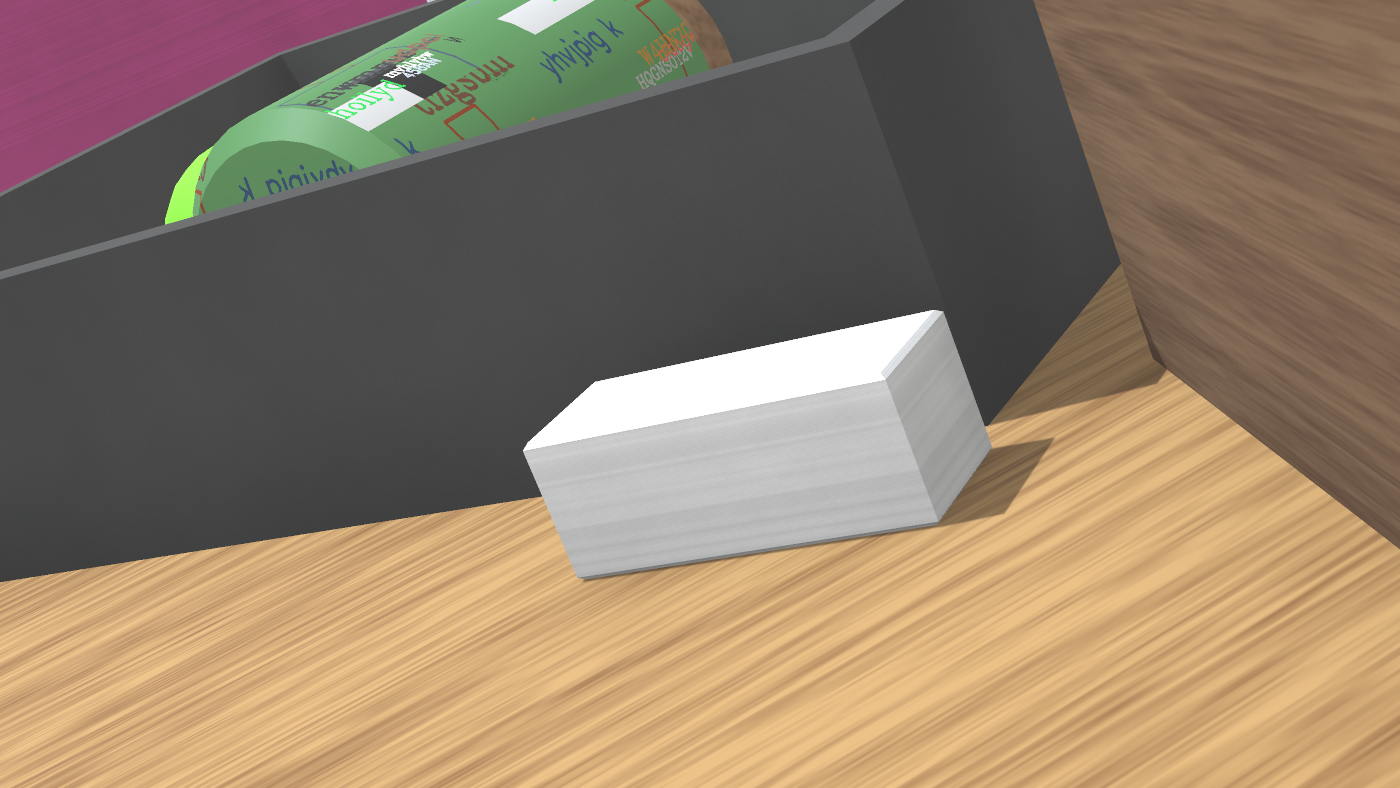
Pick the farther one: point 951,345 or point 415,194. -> point 415,194
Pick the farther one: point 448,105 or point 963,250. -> point 448,105
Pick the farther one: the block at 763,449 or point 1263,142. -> the block at 763,449
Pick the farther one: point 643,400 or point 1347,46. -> point 643,400
